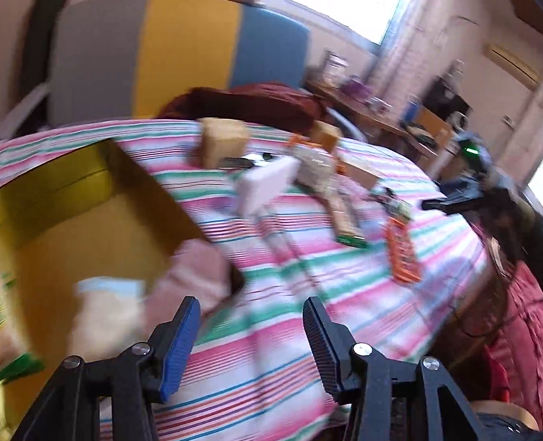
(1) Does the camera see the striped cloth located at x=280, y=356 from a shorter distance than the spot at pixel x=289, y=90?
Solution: yes
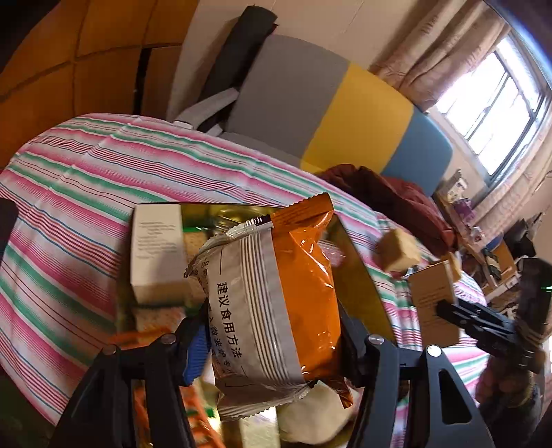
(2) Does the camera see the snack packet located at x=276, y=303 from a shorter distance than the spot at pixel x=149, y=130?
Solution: yes
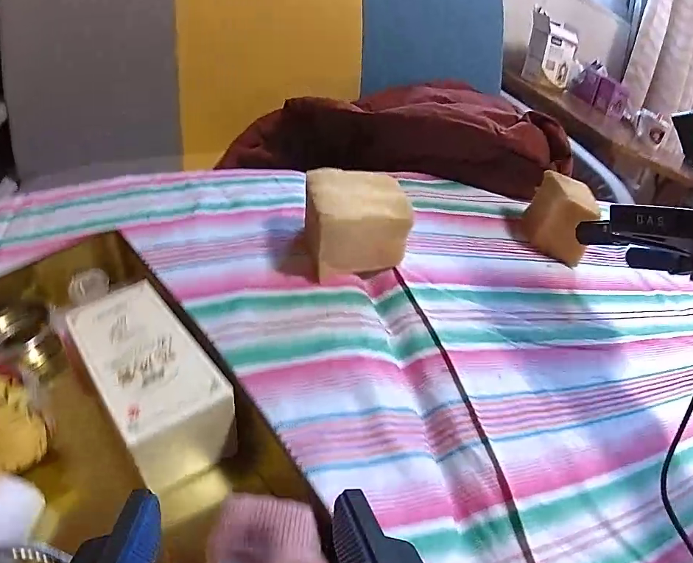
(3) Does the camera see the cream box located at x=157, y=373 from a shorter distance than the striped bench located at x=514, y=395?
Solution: yes
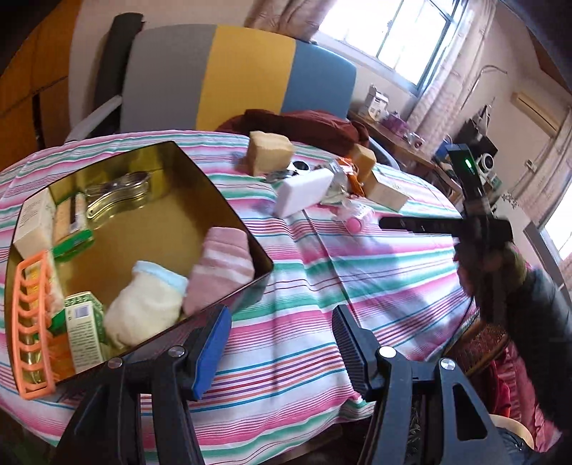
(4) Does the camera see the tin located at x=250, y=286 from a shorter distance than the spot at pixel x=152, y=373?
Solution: no
